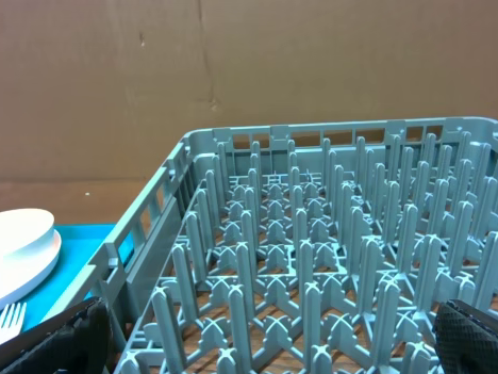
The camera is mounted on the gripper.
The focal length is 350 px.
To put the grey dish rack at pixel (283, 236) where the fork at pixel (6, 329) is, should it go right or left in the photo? Left
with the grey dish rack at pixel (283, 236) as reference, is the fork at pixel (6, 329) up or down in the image Down
